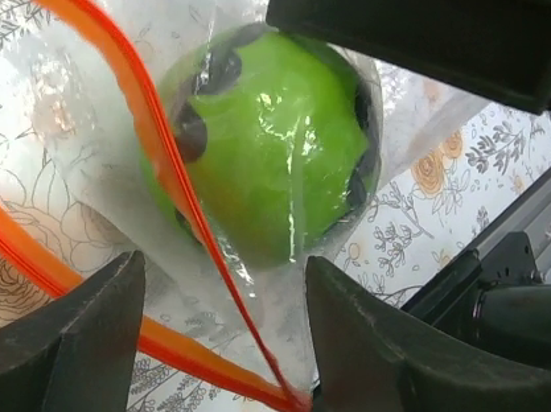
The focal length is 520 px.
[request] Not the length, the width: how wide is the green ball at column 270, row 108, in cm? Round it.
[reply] Roughly 6 cm
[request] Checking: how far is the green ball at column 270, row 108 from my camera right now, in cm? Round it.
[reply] Roughly 14 cm
